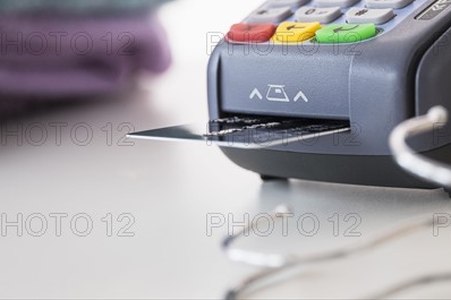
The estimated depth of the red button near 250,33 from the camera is 499 millimetres.
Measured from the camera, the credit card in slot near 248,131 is 468 millimetres away.
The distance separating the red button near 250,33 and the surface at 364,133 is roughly 61 millimetres.
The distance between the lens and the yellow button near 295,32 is 488 millimetres.
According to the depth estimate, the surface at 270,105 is 485 millimetres from the camera.
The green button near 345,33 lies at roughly 475 millimetres from the camera.
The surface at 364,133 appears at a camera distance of 460 millimetres.
